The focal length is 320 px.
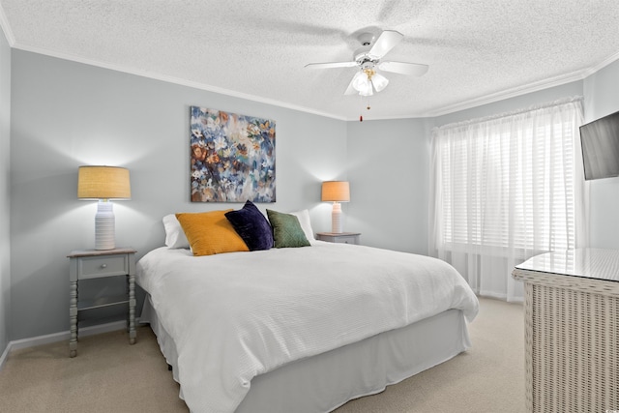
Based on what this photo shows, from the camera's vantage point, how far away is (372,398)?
1930 millimetres

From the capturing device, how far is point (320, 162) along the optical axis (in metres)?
4.75

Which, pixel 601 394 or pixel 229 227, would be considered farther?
pixel 229 227

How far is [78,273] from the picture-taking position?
8.40 ft

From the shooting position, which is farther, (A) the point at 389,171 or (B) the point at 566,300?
(A) the point at 389,171

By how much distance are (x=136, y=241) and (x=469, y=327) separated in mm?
3326

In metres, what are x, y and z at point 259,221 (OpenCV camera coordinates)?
(-0.48, 0.14, 3.13)

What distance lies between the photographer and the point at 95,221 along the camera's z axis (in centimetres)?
281

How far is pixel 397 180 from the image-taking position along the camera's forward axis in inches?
193

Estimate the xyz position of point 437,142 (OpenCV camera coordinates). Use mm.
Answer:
(1835, -914, 4641)

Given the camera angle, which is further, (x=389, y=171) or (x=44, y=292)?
(x=389, y=171)

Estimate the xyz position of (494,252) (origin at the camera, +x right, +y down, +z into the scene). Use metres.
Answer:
(2.31, 0.58, 4.04)

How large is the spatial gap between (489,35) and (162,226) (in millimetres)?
3451

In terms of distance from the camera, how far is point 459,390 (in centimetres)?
201

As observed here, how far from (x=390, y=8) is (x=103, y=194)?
260cm

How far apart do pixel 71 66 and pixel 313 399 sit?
3396mm

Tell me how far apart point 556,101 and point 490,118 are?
690 mm

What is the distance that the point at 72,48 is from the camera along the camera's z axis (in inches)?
111

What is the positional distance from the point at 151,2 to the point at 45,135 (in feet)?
5.16

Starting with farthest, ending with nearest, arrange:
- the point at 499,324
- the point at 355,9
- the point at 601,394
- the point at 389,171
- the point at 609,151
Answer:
the point at 389,171, the point at 499,324, the point at 609,151, the point at 355,9, the point at 601,394

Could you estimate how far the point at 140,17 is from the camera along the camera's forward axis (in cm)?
235

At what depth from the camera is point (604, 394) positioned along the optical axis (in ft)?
4.16

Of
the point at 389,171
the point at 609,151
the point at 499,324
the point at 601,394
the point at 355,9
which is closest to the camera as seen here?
the point at 601,394
